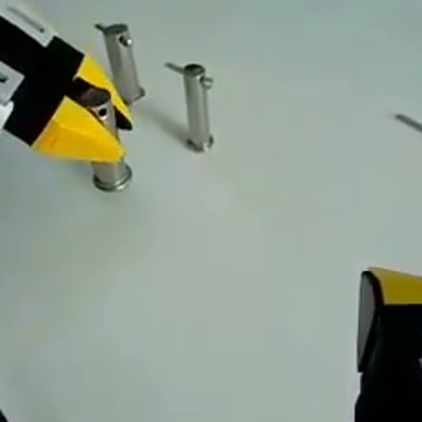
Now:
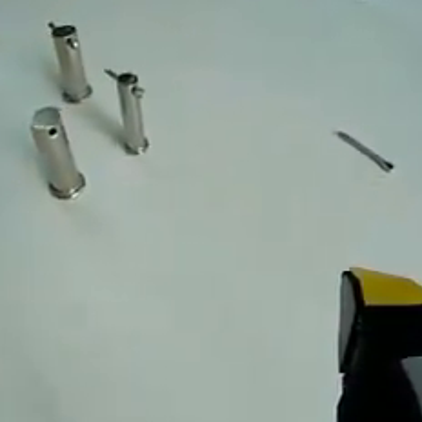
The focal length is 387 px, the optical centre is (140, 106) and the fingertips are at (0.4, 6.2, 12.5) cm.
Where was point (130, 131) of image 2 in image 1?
[194, 127]
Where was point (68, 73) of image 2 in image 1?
[119, 73]
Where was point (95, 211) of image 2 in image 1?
[151, 205]
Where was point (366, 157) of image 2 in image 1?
out of view
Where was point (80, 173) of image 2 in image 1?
[127, 166]
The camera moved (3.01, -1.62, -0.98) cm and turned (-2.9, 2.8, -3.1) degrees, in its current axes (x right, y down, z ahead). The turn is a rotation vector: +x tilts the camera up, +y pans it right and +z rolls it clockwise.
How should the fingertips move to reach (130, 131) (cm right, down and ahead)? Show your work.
In image 1: (194, 127)
Lens distortion: small
Corrected for the turn = (194, 127) rotated by (2.9, -2.8, 3.1) degrees = (174, 110)
Shift in x = 174 - 130 = 44 px
Pixels from centre = 174 - 140 = 34 px
Depth = (focal length · move right - pixels from centre · move ahead) / shift = (387 · 3.01 - 34 · (-0.98)) / 44 = (1164.87 - (-33.32)) / 44 = 1198.19 / 44 = 27.2 cm
Right of the camera = (x - centre x) · depth / focal length = (130 - 140) · 27.2 / 387 = -0.7 cm
Down from the camera = (y - centre y) · depth / focal length = (131 - 106) · 27.2 / 387 = 1.8 cm
Offset = (right, down, depth) - fingertips = (-0.7, 1.8, 27.2) - (0.4, 6.2, 12.5) = (-1.1, -4.4, 14.7) cm
Is that point where the fingertips would close? no
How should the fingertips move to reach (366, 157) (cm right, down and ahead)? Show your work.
In image 1: out of view, so can't triangulate
Depth ≈ 25.4 cm
Right of the camera ≈ 17.0 cm
Down from the camera ≈ 3.9 cm
Offset = (right, down, depth) - fingertips = (17.0, 3.9, 25.4) - (0.4, 6.2, 12.5) = (16.6, -2.3, 12.9) cm
Is that point where the fingertips would close? no
